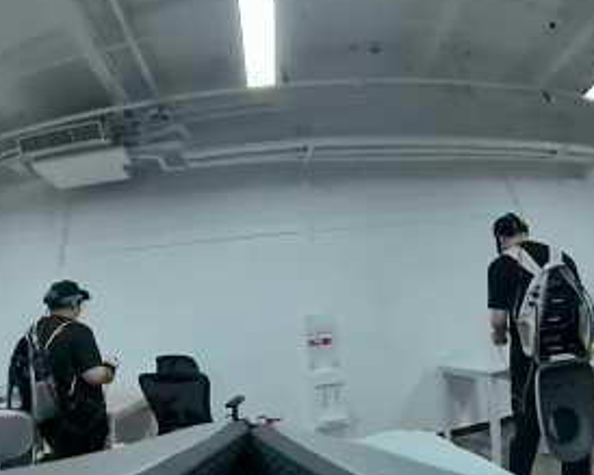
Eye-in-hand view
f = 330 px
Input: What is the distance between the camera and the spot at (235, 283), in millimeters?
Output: 2892 millimeters
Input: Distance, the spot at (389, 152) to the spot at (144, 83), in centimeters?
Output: 232.9 centimeters
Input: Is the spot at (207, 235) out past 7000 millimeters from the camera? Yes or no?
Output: No
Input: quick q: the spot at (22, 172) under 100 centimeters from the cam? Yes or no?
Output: No
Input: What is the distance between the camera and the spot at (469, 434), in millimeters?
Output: 2589 millimeters
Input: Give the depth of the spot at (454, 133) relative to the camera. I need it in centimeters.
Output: 329.3 centimeters
